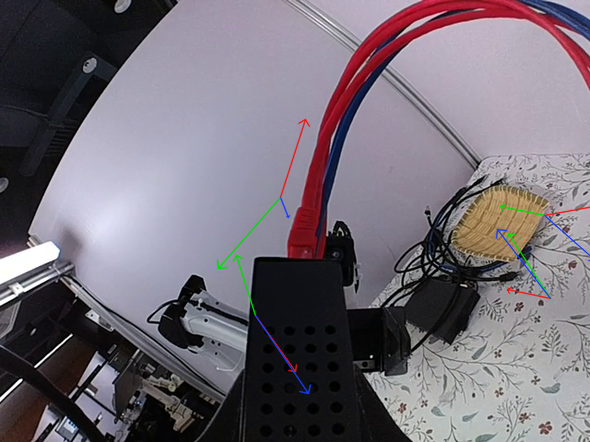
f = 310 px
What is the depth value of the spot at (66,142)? around 2653 millimeters
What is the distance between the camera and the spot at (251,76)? around 737 millimeters
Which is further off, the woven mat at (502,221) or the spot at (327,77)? the spot at (327,77)
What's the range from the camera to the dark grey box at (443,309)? around 503 millimeters
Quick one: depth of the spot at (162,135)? around 738 millimeters
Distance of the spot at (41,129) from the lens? around 2009 millimeters
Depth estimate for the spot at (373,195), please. around 802 millimeters
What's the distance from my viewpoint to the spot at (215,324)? around 431 millimeters
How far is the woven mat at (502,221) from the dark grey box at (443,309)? around 215 millimeters
